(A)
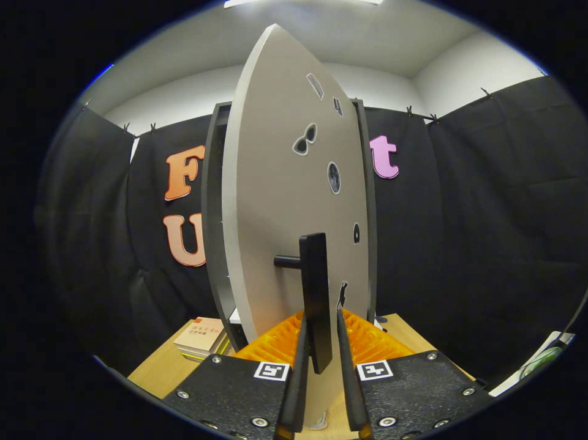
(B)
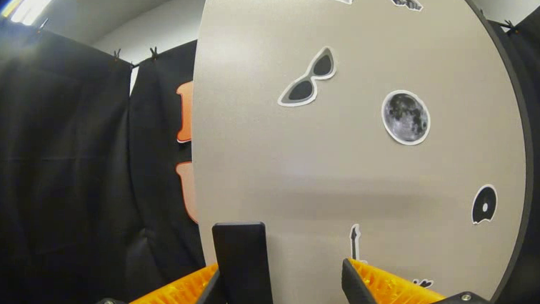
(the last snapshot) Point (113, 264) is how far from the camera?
0.730 m
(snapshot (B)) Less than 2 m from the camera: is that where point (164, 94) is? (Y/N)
Y
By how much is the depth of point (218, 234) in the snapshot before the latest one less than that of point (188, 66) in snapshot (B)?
0.594 m
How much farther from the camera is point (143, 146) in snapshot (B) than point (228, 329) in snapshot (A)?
0.614 m
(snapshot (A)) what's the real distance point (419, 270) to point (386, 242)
0.292 m
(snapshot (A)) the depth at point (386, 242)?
0.963 m
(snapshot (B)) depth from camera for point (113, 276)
0.701 m
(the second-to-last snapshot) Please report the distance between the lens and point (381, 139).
0.986 m
